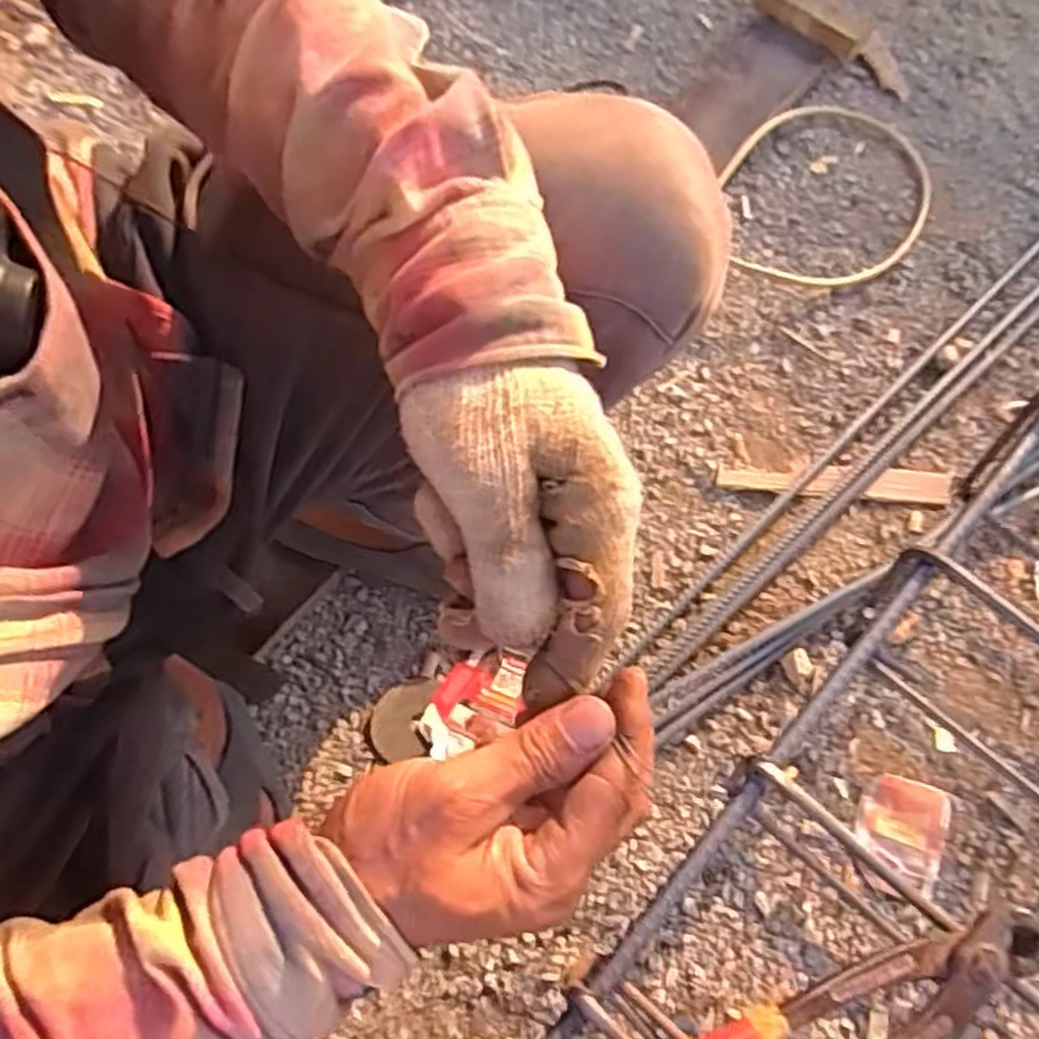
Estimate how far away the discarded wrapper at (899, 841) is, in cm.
65.5
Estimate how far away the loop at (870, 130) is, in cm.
88.0
